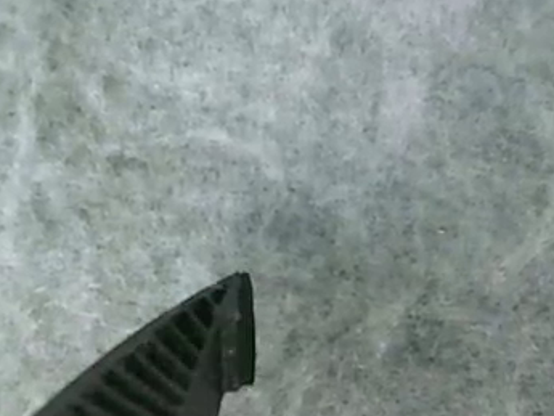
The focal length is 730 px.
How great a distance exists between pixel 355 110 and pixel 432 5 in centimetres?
2.6

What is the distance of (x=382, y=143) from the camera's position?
143mm

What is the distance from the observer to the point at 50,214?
0.460 feet

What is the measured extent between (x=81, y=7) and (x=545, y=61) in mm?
92

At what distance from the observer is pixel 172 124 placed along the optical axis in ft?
0.461

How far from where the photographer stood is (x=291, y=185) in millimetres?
143

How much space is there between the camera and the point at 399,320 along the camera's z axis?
0.146 meters

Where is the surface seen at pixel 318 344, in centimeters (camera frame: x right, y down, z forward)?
(0.8, 2.7, 14.5)

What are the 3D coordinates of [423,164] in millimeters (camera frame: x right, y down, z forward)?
(29, -9, 144)

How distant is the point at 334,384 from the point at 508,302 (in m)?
0.039

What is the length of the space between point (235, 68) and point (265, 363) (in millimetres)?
58

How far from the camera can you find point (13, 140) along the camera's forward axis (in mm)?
138

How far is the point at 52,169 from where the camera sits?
0.457ft

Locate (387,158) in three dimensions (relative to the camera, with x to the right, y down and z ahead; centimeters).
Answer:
(2.2, -1.0, 14.4)

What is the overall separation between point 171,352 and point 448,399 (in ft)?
0.218

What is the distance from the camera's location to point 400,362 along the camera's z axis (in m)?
0.147

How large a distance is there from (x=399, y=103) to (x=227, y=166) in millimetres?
36

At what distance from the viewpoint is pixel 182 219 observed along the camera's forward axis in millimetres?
142
